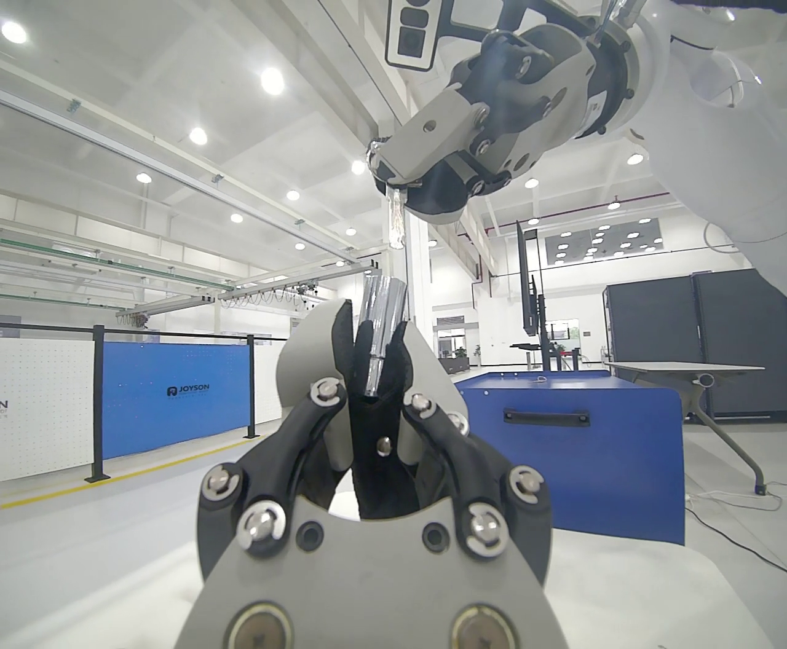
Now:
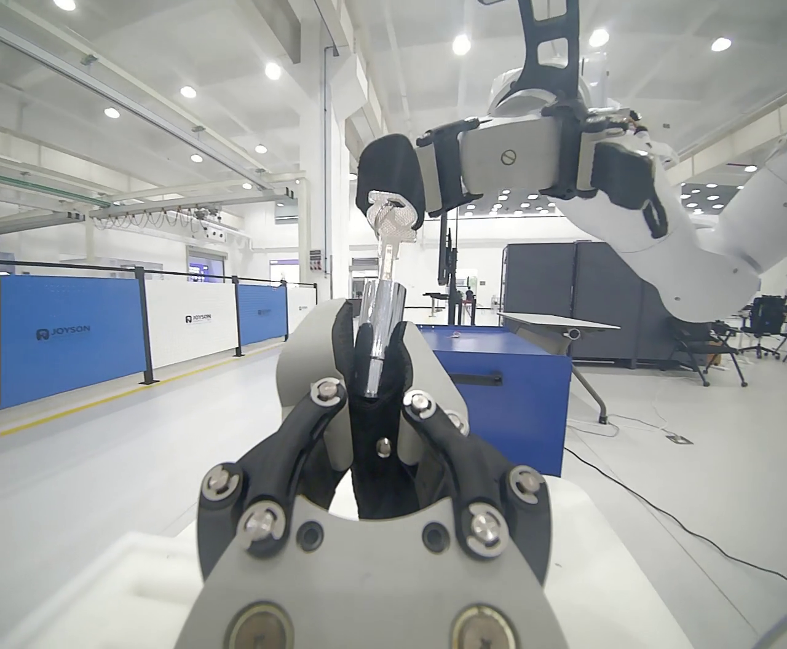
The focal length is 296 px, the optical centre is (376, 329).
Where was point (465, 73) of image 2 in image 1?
hidden
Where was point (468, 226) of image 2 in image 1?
[559, 275]
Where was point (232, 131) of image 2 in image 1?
[328, 221]
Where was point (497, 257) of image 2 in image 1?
[597, 302]
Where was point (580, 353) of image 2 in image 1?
[723, 407]
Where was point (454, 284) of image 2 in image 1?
[547, 334]
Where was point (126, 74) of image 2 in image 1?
[246, 187]
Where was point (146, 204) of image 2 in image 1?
[260, 286]
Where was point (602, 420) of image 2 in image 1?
[760, 490]
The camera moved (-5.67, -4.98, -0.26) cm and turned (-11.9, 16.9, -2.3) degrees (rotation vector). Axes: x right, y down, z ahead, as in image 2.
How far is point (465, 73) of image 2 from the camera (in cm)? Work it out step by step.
In image 1: hidden, so can't triangulate
Estimated depth ≈ 466.7 cm
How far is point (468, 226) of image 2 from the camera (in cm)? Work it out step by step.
In image 1: (559, 275)
Lens distortion: small
With the camera's turn undone = (559, 275) rotated by (11.9, -16.9, 2.3) degrees = (464, 224)
Disparity in x = 464 − 468 = -4 px, too small to triangulate
Estimated depth ≈ 722.8 cm
